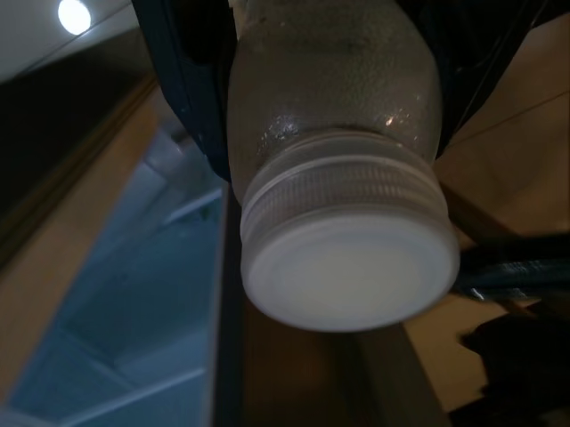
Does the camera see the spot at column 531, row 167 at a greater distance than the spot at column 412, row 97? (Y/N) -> Y
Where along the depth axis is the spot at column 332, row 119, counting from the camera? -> 6.2 centimetres
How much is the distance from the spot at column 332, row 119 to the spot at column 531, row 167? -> 97.4 centimetres
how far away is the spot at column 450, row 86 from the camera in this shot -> 7.1 centimetres
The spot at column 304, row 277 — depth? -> 6.4 centimetres
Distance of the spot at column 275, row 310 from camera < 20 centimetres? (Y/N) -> Y
